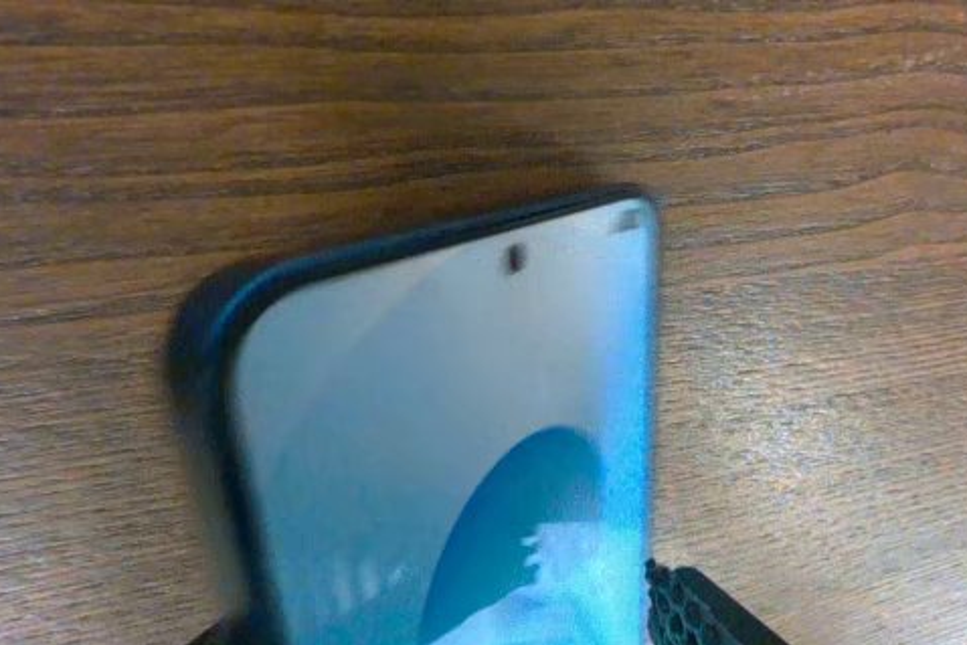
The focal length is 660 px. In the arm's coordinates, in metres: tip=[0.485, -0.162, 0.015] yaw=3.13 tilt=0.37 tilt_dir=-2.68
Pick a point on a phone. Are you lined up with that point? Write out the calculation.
Phone: pixel (413, 371)
Spot straight below the gripper: (504, 597)
Error right in the image ≈ -0.012 m
Error up in the image ≈ 0.035 m
Image right, in the arm's axes = (cos(yaw), sin(yaw)) = (cos(3.13), sin(3.13)) = (-1.000, 0.012)
Image up, in the arm's axes = (-sin(yaw), cos(yaw)) = (-0.012, -1.000)
Move = error right * image right + error up * image up = -0.012 * (-1.000, 0.012) + 0.035 * (-0.012, -1.000) = (0.012, -0.035) m
Goal = tip + move = (0.485, -0.162) + (0.012, -0.035) = (0.497, -0.197) m
Distance to move = sqrt(0.012^2 + (-0.035)^2) = 0.037 m
Lined up (within 0.02 m)? 0.037 >= 0.02, so no
